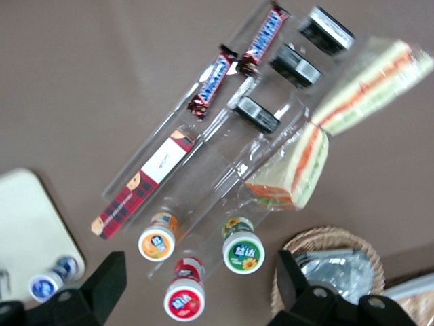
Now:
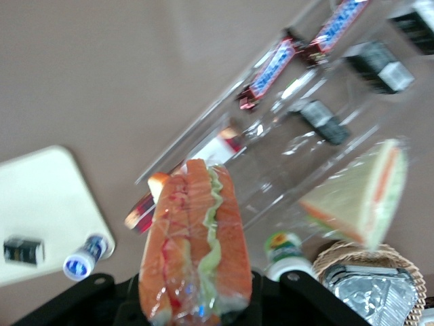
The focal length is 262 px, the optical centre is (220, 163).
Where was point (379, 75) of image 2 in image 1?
[295, 70]
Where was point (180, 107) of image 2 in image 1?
[138, 122]
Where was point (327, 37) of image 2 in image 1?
[256, 50]
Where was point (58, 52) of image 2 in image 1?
[22, 81]
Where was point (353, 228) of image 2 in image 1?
[281, 188]
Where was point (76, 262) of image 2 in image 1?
[43, 282]
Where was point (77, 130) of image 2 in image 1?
[42, 152]
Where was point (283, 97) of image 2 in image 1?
[227, 104]
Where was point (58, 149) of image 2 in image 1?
[23, 171]
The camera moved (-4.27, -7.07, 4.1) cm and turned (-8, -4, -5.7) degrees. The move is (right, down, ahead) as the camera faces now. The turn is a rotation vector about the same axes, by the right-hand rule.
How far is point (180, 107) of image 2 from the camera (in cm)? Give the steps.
In image 1: (138, 122)
Lens distortion: small
Corrected for the turn = (138, 122) rotated by (8, 4, 5.7) degrees = (162, 77)
Disparity in y = 77 - 107 = -30 px
Pixels from centre = 77 - 163 = -86 px
Depth = (focal length · move down - pixels from centre · move ahead) / disparity = (262 · (-7.07) - (-86) · 4.1) / (-30) = (-1852.34 - (-352.6)) / (-30) = -1499.74 / (-30) = 50.0 cm
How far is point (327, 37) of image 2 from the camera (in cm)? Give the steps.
In image 1: (256, 50)
Lens distortion: small
Corrected for the turn = (256, 50) rotated by (8, 4, 5.7) degrees = (292, 7)
Disparity in x = 292 - 327 = -35 px
Pixels from centre = 292 - 220 = 72 px
Depth = (focal length · move right - pixels from centre · move ahead) / disparity = (262 · (-4.27) - 72 · 4.1) / (-35) = (-1118.74 - 295.2) / (-35) = -1413.94 / (-35) = 40.4 cm
